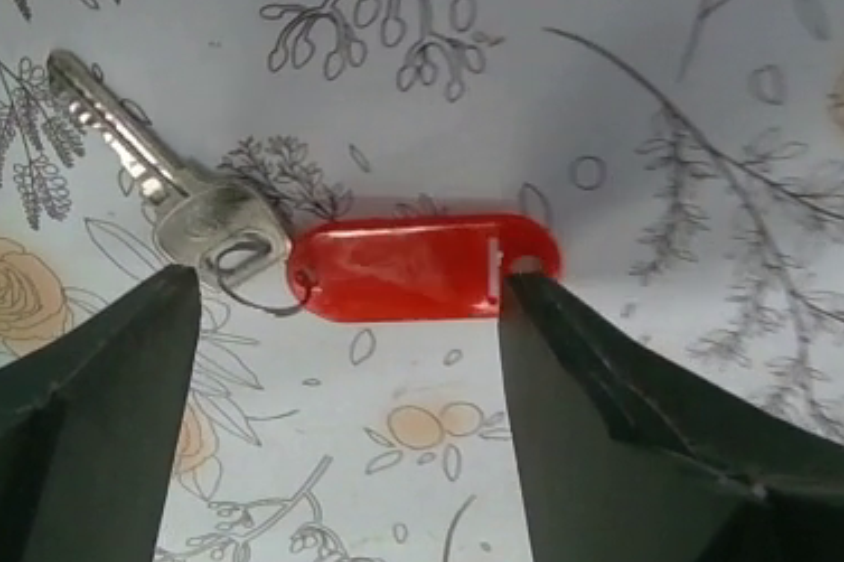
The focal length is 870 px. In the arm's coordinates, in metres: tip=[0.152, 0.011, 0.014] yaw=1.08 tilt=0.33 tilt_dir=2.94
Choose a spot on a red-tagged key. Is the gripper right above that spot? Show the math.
Red-tagged key: pixel (433, 265)
Spot straight below the gripper: (347, 265)
Error right in the image ≈ 0.015 m
Error up in the image ≈ 0.000 m
Image right, in the arm's axes = (cos(yaw), sin(yaw)) = (cos(1.08), sin(1.08)) = (0.471, 0.882)
Image up, in the arm's axes = (-sin(yaw), cos(yaw)) = (-0.882, 0.471)
Move = error right * image right + error up * image up = 0.015 * (0.471, 0.882) + 0.000 * (-0.882, 0.471) = (0.007, 0.013) m
Goal = tip + move = (0.152, 0.011) + (0.007, 0.013) = (0.159, 0.024) m
Length of the move = sqrt(0.007^2 + 0.013^2) = 0.015 m
Lined up (within 0.02 m)? 0.015 < 0.02, so yes
